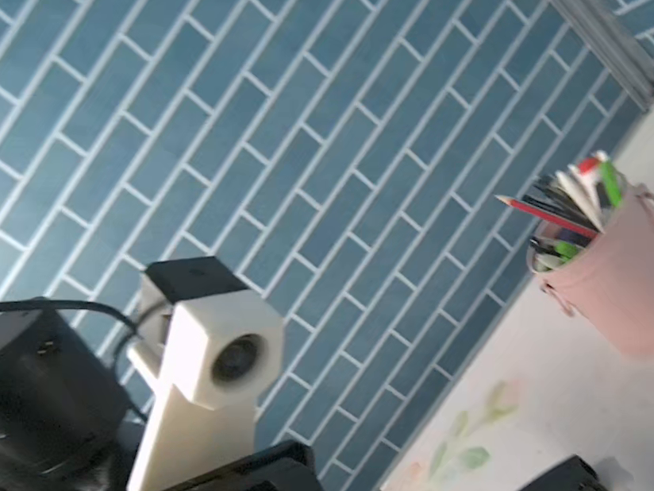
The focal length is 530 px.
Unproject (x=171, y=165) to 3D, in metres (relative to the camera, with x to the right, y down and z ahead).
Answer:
(-0.180, -0.081, 0.677)

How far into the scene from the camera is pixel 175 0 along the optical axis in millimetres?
668

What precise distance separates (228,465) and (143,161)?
1.783 feet

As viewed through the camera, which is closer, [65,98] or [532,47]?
[65,98]

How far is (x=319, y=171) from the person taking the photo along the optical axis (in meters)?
0.706

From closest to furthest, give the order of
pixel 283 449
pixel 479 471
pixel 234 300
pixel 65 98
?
pixel 234 300
pixel 283 449
pixel 479 471
pixel 65 98

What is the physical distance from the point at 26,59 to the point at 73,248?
0.190 metres

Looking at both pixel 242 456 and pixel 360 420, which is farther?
pixel 360 420

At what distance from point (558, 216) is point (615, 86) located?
16.70 inches

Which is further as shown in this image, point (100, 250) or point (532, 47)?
point (532, 47)

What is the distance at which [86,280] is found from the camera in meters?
0.666

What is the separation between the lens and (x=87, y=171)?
66.2 centimetres

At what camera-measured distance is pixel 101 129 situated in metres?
0.661

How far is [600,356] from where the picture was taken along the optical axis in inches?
18.47

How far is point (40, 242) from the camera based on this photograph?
0.656 meters

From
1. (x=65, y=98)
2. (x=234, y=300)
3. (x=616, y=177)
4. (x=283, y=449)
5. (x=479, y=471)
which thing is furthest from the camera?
(x=65, y=98)

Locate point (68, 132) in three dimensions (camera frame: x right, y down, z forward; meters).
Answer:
(-0.285, -0.110, 0.656)

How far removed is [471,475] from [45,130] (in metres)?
0.583

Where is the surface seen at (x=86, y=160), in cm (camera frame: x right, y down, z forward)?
(-26.9, -8.2, 66.1)

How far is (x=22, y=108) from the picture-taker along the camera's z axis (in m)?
0.646

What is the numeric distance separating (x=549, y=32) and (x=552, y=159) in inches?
5.97

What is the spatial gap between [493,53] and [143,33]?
428mm

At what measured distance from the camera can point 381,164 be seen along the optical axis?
718 millimetres
